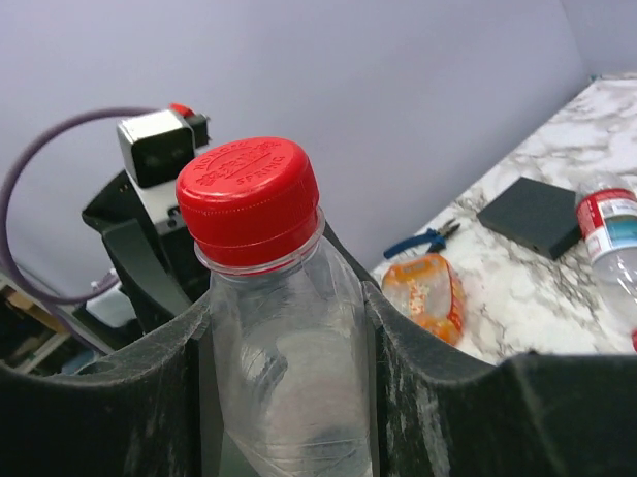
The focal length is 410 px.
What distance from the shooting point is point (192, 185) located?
8.8 centimetres

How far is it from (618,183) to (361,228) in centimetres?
42.8

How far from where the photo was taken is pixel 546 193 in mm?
601

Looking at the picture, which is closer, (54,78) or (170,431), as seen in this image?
(170,431)

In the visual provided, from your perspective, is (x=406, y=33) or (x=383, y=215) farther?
(x=383, y=215)

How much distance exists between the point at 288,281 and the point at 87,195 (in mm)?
669

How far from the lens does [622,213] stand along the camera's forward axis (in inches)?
17.40

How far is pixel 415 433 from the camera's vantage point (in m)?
0.064

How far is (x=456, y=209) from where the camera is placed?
2.483 feet

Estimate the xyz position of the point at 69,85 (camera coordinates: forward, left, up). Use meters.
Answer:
(0.592, 0.369, 0.227)

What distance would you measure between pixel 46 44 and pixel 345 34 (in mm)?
449

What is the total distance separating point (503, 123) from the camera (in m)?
0.807

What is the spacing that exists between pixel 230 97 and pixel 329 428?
628mm

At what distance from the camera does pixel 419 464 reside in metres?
0.069

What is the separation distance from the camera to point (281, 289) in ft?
0.328

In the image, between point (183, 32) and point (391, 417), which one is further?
point (183, 32)

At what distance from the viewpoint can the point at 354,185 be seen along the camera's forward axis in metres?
0.768

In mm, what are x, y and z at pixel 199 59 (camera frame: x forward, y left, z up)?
(626, 185, 279)

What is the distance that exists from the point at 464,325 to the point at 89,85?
64.8 cm

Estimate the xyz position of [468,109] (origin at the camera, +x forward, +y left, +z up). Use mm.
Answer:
(777, -288, 248)

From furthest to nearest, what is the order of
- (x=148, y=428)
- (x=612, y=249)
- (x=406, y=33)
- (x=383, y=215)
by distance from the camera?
(x=383, y=215) > (x=406, y=33) > (x=612, y=249) > (x=148, y=428)

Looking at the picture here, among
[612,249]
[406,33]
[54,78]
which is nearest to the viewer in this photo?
[612,249]

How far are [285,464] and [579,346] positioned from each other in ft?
1.432
